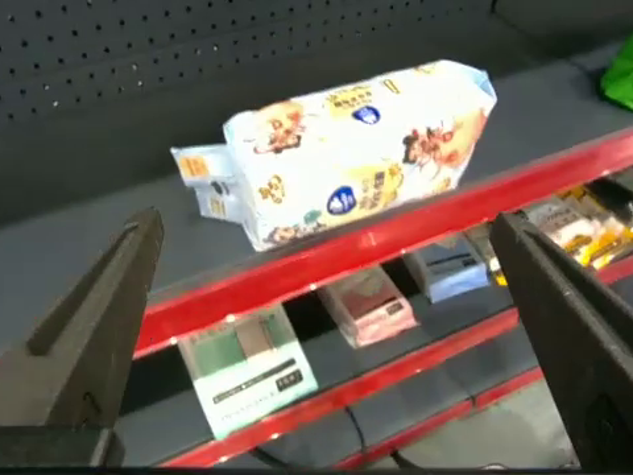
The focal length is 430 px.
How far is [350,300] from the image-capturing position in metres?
0.766

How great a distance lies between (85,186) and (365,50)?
39.0 centimetres

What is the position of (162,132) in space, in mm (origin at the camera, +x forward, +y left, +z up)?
(484, 174, 118)

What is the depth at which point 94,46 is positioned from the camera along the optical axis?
472 mm

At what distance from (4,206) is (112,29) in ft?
0.728

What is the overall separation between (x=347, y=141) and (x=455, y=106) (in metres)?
0.096

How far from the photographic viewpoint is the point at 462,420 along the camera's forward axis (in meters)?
1.186

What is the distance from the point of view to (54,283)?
14.07 inches

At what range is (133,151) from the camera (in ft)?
1.526

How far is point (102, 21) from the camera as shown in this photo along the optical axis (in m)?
0.461

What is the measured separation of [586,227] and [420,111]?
2.218ft

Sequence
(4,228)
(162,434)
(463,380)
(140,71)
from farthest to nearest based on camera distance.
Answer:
1. (463,380)
2. (162,434)
3. (140,71)
4. (4,228)

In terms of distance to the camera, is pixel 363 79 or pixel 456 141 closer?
pixel 456 141

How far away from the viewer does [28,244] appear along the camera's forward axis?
1.263ft

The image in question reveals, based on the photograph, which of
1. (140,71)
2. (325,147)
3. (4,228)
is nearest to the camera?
(325,147)

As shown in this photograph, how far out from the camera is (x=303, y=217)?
0.346 metres

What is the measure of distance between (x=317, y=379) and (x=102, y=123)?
1.629 ft

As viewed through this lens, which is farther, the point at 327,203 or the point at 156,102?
the point at 156,102

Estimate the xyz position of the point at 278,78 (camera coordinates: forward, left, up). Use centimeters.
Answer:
(54.7, 4.8, 19.9)

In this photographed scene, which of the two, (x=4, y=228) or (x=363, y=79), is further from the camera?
(x=363, y=79)

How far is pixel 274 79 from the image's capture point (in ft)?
1.796

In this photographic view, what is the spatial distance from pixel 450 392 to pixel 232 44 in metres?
0.947

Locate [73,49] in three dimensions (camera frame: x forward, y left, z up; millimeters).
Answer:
(465, 266, 206)
